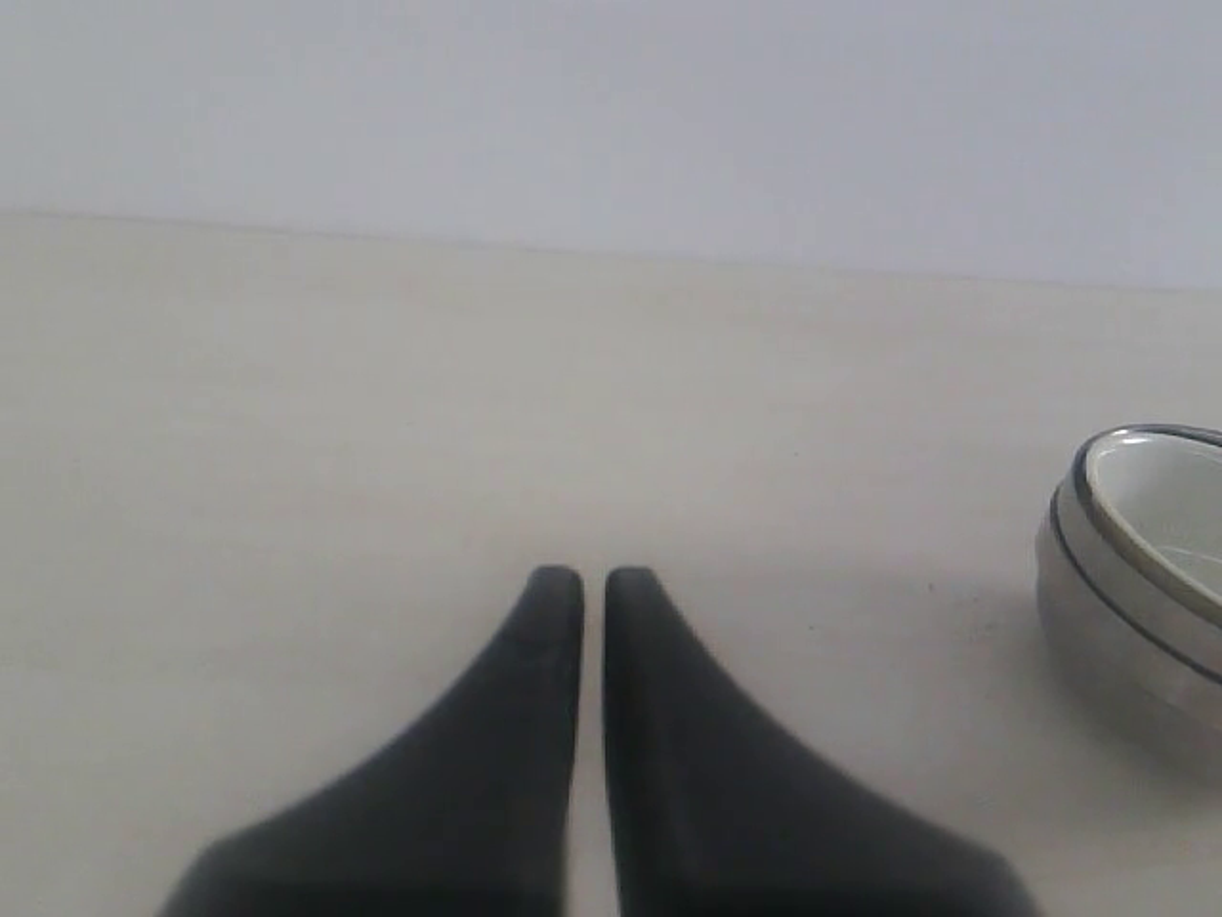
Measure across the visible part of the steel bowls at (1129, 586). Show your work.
Physical size ≈ 10.1 cm
Edges: (1129, 426), (1129, 709)
Apparent size = 709 - 426 = 283 px
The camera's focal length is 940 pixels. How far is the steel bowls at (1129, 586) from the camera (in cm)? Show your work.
Distance from the camera = focal length · physical size / apparent size = 940 · 10.1 / 283 = 33.5 cm
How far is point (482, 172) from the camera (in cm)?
66.5
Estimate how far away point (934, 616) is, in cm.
38.8
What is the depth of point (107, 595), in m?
0.37
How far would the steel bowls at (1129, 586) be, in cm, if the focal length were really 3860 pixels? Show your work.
Distance from the camera = focal length · physical size / apparent size = 3860 · 10.1 / 283 = 137.8 cm
